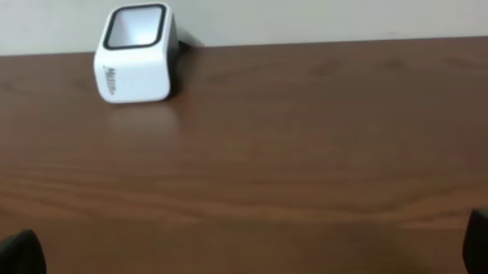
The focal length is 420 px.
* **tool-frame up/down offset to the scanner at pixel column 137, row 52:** 7.3cm down
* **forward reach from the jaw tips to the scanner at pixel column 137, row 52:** 39.0cm
